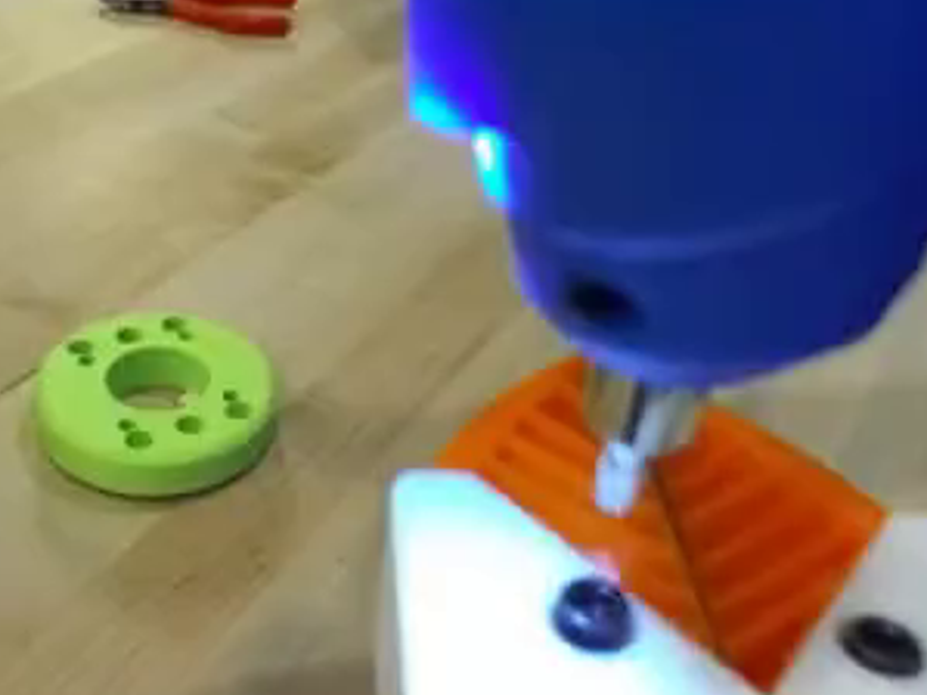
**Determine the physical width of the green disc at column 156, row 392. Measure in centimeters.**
That'd be about 8.5 cm.

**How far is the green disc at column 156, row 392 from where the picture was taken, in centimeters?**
It's roughly 43.6 cm from the lens.

